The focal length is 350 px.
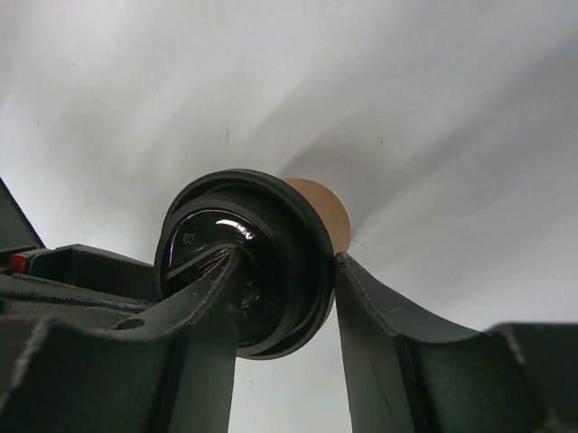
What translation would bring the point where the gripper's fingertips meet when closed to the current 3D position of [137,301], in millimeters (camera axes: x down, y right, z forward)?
(20, -69, 8)

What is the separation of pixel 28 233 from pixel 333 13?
1.232 ft

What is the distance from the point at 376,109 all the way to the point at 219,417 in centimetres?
18.0

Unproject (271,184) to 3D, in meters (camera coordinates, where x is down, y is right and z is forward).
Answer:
(-0.014, -0.009, 0.144)

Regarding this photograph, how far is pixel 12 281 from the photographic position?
14.4 centimetres

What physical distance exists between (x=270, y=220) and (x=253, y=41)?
6.01 inches

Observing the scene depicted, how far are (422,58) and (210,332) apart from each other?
0.185m

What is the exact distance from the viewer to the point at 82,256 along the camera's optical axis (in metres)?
0.223

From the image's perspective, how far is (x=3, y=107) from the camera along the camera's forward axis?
1.152 feet

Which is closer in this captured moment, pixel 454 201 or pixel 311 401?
pixel 454 201

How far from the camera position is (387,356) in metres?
0.063

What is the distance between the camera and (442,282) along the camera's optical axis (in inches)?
8.43

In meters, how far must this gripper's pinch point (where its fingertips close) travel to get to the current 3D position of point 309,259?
0.012

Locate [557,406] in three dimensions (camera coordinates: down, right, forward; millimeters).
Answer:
(16, 22, 30)

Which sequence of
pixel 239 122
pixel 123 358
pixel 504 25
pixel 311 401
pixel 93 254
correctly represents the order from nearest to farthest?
pixel 123 358 < pixel 504 25 < pixel 93 254 < pixel 239 122 < pixel 311 401

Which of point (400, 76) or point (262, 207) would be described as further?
point (400, 76)

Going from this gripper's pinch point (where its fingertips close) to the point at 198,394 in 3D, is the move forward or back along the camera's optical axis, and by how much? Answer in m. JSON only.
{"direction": "back", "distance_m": 0.076}

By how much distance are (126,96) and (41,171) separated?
0.463ft

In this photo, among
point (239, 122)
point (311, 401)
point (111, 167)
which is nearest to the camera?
point (239, 122)

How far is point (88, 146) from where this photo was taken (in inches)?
12.31

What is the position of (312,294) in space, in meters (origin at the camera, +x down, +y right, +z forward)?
(0.031, 0.008, 0.143)

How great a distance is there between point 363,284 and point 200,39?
0.223m

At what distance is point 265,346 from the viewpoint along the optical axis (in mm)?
148

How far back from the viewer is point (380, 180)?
0.217 meters

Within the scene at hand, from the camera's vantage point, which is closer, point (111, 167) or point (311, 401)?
point (311, 401)

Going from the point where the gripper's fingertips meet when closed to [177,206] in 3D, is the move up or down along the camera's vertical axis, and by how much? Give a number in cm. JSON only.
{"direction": "up", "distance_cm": 2.3}

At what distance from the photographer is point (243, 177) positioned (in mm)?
148
